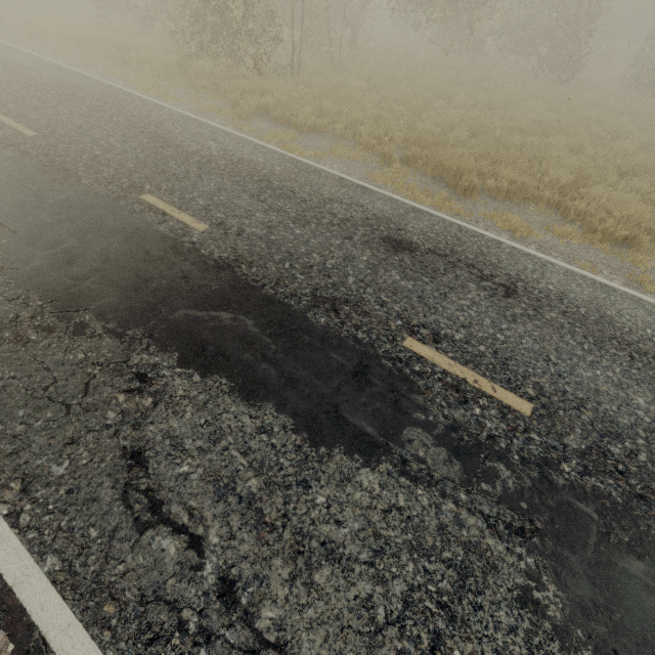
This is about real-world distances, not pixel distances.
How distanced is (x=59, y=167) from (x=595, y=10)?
24818mm

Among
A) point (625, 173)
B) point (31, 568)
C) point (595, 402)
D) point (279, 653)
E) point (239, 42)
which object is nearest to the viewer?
point (279, 653)

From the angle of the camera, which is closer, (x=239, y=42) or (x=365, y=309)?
(x=365, y=309)

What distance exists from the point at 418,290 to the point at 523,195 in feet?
16.9

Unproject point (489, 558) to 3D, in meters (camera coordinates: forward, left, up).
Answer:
(2.55, -1.26, -1.80)

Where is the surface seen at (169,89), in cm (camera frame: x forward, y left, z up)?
(1070, 516, 777)

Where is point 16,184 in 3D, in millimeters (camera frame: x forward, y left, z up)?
(5391, 5113, 2350)

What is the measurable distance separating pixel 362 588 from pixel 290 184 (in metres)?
6.39

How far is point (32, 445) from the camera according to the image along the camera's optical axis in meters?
2.82

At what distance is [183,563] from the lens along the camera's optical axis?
2.38m

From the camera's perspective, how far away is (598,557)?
2.63 m

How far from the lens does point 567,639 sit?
7.48 ft

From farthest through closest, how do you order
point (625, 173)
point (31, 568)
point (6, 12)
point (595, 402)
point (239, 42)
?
point (6, 12) → point (239, 42) → point (625, 173) → point (595, 402) → point (31, 568)

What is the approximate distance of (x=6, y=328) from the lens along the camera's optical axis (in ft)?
11.7

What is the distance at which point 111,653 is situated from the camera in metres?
2.07

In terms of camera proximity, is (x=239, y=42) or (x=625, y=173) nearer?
(x=625, y=173)

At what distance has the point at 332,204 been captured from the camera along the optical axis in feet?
20.2

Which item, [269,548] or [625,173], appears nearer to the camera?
[269,548]

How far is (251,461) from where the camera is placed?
2877mm

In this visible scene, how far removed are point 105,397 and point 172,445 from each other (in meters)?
0.87

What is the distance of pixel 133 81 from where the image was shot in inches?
416

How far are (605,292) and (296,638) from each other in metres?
6.21

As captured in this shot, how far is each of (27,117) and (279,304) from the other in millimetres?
8078
